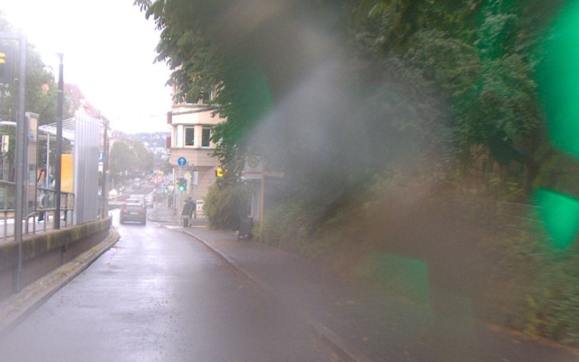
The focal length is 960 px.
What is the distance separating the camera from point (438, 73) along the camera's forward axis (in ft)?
72.9

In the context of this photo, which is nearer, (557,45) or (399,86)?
(399,86)

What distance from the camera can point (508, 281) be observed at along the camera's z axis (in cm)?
1315

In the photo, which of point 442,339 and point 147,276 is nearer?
point 442,339

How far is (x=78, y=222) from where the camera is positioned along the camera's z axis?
90.4 feet

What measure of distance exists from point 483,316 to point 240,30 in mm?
4841

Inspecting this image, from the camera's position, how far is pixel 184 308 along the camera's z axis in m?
14.1

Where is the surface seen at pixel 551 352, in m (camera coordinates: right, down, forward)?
(2.56, 1.61, 9.61)

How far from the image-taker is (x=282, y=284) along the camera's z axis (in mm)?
17911

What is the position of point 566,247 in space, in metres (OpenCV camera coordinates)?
(3.67, 0.85, 13.09)

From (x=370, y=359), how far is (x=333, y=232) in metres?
19.1

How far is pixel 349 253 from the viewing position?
21.8 m

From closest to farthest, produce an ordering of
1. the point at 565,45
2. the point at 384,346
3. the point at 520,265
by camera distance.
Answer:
the point at 384,346, the point at 520,265, the point at 565,45

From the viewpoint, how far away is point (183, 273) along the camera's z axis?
22.1 metres

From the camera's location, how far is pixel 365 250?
20591mm

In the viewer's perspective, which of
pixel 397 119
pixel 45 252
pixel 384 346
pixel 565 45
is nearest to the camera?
pixel 384 346

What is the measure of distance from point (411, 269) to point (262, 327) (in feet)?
16.7

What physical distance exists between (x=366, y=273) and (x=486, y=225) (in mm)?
3409

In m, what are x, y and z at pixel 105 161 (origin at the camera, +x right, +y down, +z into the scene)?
(-8.11, -0.82, 41.81)

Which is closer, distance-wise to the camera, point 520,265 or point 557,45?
point 520,265

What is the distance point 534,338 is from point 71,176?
63.6ft

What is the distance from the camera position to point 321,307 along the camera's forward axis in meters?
13.8

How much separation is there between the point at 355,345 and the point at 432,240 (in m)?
9.18
